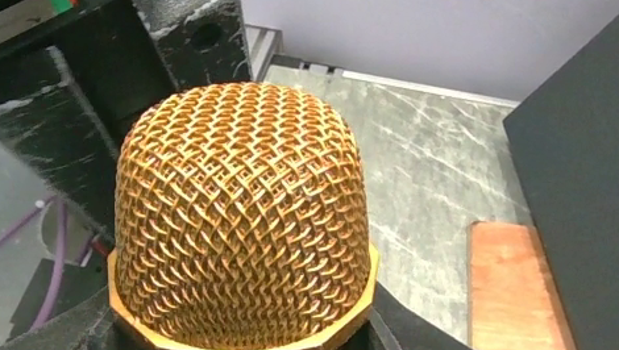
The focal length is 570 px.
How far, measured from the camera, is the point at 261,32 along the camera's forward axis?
0.690 m

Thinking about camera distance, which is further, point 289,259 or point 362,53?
point 362,53

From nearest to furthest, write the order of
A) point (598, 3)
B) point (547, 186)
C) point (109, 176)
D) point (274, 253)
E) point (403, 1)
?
point (274, 253)
point (109, 176)
point (547, 186)
point (598, 3)
point (403, 1)

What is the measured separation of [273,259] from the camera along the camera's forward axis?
83 millimetres

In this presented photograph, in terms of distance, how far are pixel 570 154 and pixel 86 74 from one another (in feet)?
1.506

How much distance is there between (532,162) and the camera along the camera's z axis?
1.775ft

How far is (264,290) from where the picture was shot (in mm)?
84

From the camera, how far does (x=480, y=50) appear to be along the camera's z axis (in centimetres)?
63.4

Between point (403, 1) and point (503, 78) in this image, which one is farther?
point (503, 78)

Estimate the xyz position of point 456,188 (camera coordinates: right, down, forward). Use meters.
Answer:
(0.143, 0.014, 0.573)

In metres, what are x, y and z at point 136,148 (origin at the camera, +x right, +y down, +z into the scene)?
(-0.028, -0.004, 0.091)

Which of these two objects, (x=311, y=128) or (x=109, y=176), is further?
(x=109, y=176)

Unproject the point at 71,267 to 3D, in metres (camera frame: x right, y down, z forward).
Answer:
(-0.223, 0.087, 0.516)

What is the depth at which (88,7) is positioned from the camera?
12.4 centimetres

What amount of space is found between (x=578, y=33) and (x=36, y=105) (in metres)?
0.581

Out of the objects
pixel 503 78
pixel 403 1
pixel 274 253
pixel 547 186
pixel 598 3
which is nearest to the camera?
pixel 274 253

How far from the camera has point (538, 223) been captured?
0.518 m

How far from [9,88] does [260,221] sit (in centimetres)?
7.2

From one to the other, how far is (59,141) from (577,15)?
56.2 cm

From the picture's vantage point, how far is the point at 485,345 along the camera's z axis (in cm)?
47.3

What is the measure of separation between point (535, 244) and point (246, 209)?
1.617ft

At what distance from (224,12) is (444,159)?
48.9 centimetres

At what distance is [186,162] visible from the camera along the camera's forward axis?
0.085m
